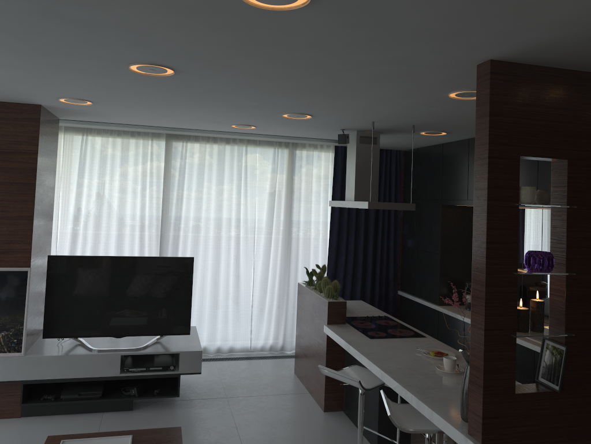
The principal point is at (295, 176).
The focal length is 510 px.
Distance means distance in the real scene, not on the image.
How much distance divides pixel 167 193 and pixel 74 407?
243 centimetres

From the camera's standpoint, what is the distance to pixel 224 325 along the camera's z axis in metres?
6.02

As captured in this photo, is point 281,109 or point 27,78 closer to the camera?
point 27,78

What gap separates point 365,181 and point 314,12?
3170mm

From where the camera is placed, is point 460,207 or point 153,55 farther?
point 460,207

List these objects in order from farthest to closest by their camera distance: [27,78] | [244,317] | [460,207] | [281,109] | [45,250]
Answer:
[244,317] → [460,207] → [45,250] → [281,109] → [27,78]

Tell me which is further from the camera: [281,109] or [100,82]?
[281,109]

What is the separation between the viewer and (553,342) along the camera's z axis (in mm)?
2523

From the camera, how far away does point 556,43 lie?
7.09 feet

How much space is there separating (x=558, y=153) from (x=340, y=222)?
4030 mm

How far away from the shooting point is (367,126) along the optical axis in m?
4.69

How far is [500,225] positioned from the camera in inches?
94.8

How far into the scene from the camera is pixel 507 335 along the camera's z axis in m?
2.40

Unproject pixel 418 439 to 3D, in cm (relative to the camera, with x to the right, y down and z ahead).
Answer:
(97, 208, 403)

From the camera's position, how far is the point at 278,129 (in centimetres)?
516

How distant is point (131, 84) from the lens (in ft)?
10.9

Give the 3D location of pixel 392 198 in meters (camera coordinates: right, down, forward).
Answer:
(1.25, 0.28, 6.57)

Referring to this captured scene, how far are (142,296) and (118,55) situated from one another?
8.44 ft

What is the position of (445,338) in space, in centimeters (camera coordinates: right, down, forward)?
(160, 172, 542)

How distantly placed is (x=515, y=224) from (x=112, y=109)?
10.9 ft

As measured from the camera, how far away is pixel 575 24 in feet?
6.37

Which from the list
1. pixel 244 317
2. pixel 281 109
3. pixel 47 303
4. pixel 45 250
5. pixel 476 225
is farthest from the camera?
pixel 244 317

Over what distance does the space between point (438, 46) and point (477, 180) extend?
0.68 meters
